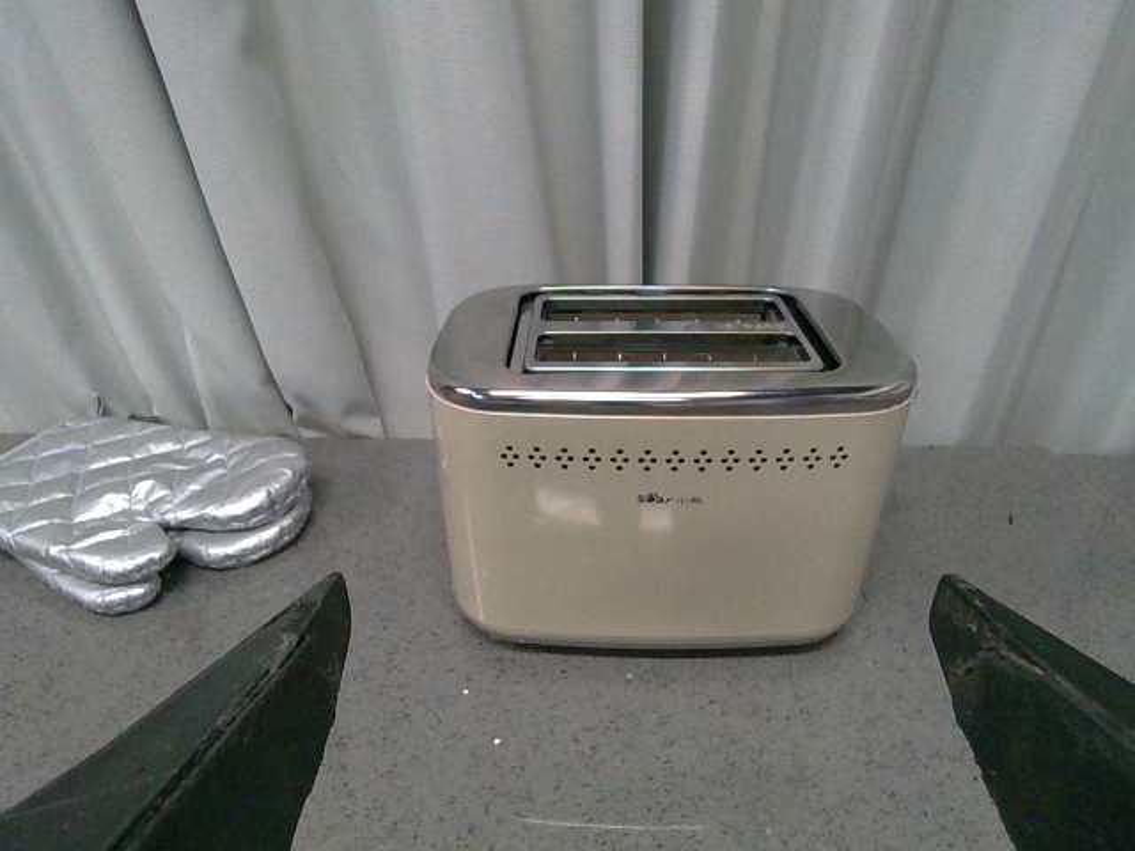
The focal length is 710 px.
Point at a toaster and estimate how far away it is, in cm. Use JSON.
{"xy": [671, 472], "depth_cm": 34.3}
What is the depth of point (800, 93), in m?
0.53
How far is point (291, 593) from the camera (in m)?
0.47
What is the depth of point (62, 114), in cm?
49.7
